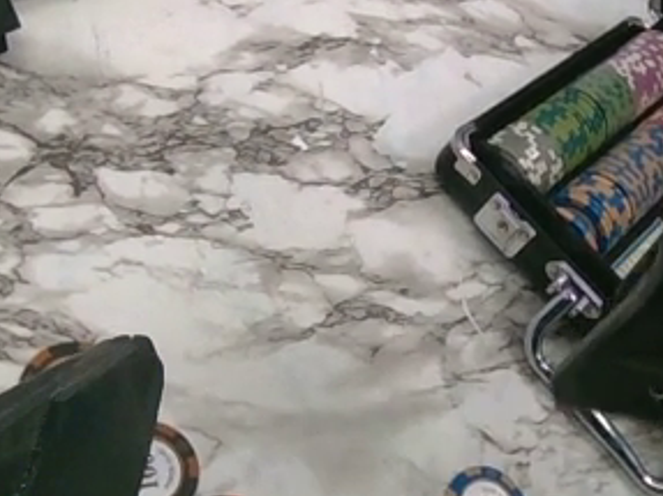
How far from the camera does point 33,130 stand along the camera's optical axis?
40.5 centimetres

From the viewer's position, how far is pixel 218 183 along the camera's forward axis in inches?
16.71

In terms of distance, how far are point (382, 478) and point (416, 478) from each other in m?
0.016

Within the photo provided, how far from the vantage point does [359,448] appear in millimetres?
382

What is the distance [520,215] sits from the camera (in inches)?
17.08

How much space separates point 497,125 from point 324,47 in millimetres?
105

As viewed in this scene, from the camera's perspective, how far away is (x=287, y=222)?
16.81 inches

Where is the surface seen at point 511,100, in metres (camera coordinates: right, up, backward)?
(0.096, 0.078, -0.473)

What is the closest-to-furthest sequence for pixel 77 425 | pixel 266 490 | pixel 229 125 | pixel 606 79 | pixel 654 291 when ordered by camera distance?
pixel 77 425 → pixel 654 291 → pixel 266 490 → pixel 229 125 → pixel 606 79

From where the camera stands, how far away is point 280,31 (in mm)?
487

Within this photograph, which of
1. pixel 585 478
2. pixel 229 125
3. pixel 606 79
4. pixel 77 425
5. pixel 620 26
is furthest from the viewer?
pixel 620 26

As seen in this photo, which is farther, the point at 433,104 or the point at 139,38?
the point at 433,104

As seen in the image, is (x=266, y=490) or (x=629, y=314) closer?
(x=629, y=314)

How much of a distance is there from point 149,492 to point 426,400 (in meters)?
0.127

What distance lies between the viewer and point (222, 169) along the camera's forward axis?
0.429 metres

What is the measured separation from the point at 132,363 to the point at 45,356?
0.747 feet

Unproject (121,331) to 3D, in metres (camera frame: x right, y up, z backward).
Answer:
(-0.082, -0.033, -0.373)

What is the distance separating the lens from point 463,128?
1.477 feet

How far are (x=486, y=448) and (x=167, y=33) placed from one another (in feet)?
0.829

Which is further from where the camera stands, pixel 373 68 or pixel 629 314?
pixel 373 68

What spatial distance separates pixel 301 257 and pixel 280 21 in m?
0.144

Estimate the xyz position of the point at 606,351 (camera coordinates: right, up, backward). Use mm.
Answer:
(87, -33, -278)

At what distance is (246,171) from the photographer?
1.422ft
